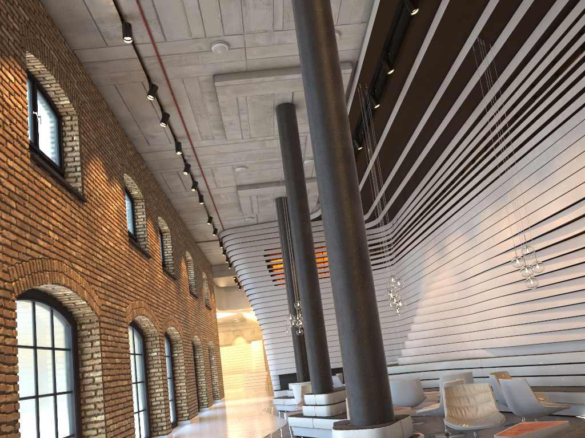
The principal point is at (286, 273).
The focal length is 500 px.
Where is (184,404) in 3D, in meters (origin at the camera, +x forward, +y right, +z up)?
(13.39, -2.72, -3.50)

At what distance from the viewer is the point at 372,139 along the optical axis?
37.0 ft

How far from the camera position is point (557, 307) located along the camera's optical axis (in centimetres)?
788

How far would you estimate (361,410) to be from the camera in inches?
163

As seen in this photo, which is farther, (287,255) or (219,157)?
(287,255)

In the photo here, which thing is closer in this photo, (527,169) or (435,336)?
(527,169)

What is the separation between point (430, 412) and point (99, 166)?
6.25m

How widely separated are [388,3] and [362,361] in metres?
5.28

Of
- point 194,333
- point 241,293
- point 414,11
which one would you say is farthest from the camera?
point 241,293

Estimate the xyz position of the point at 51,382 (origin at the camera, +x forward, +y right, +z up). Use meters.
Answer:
(6.24, -2.92, -1.36)

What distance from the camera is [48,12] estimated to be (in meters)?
6.57

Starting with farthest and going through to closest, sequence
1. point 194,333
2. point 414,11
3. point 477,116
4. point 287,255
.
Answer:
point 194,333
point 287,255
point 477,116
point 414,11

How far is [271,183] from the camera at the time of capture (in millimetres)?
13713

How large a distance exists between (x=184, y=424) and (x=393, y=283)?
25.3ft

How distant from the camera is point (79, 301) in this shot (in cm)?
672

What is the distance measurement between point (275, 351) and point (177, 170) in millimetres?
7645

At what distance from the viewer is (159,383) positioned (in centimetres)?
1071

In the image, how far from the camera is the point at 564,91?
260 inches

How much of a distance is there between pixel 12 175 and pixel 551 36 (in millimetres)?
6932

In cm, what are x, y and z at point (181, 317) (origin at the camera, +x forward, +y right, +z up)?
(1398, -290, -124)

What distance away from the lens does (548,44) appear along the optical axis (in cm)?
689

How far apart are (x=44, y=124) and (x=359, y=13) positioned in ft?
15.4
